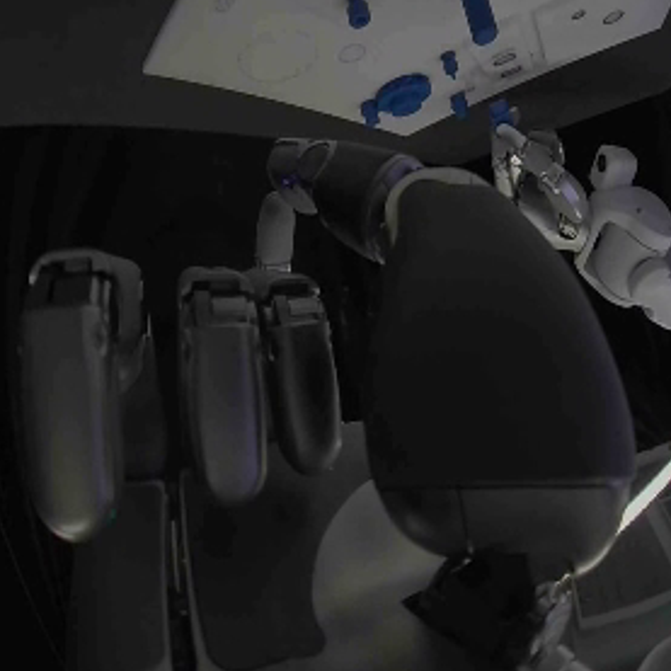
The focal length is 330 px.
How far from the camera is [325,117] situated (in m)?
0.343

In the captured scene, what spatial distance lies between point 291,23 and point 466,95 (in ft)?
0.883

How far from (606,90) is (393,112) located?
45.2cm

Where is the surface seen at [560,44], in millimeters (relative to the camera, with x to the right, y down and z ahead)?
(240, -228, 226)

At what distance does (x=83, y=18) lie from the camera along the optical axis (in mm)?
117

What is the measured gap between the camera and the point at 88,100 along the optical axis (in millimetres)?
189

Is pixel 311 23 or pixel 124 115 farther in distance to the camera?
pixel 124 115

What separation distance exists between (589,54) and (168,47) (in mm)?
467

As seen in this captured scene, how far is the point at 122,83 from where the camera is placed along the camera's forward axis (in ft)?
0.615

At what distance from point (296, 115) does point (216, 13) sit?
18.3 cm

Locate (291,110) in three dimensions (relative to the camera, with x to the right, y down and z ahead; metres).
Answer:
(-0.049, -0.190, 0.308)

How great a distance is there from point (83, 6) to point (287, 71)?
16.4 cm

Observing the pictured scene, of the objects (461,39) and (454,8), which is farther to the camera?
(461,39)

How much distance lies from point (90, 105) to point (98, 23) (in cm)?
9.1

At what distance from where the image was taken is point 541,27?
19.7cm

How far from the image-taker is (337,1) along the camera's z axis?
5.70 inches

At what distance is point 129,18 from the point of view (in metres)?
0.133

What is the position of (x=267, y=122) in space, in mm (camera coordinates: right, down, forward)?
(-78, -187, 322)

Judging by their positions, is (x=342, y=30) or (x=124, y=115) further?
(x=124, y=115)

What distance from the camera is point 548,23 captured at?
189mm

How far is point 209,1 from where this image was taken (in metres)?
0.135
